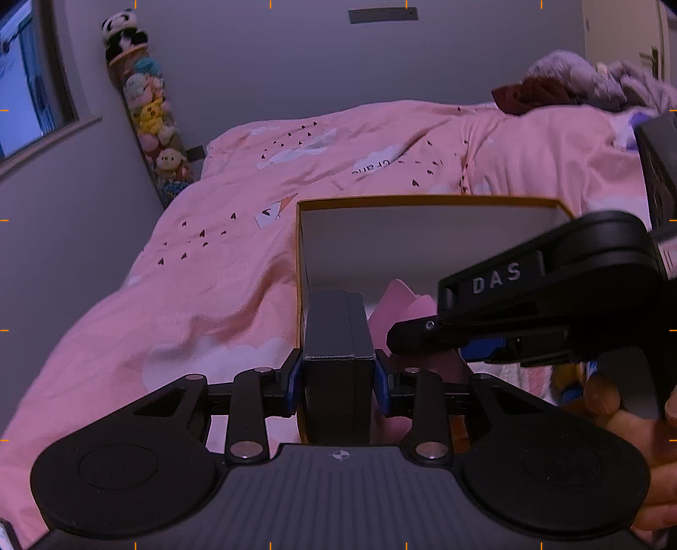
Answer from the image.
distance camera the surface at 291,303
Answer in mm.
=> 293 millimeters.
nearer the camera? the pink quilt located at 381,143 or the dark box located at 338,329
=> The dark box.
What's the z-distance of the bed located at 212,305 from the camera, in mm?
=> 263 millimeters.
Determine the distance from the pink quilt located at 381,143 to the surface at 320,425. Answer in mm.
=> 644 millimeters.
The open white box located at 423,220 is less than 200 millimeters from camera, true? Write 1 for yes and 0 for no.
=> 0
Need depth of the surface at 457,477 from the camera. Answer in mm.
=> 52 millimeters.
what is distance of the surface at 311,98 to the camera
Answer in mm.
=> 1665 millimeters.
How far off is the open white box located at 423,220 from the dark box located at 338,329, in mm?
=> 196 millimeters.
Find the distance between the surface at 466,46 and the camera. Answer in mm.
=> 1467 millimeters.
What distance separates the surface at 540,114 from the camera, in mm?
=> 400 millimeters.
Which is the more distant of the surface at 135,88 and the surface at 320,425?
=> The surface at 135,88.
